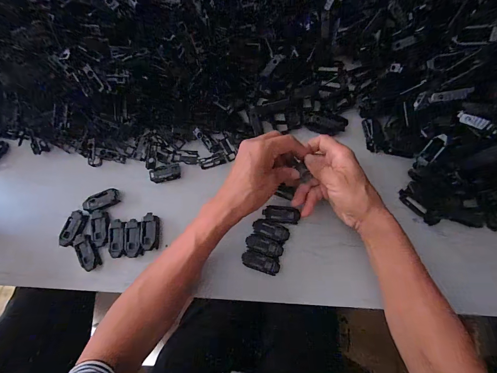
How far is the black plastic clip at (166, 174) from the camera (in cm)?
38.7
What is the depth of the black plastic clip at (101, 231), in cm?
36.6
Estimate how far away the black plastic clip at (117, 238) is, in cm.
36.1
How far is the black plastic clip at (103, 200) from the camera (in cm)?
37.5
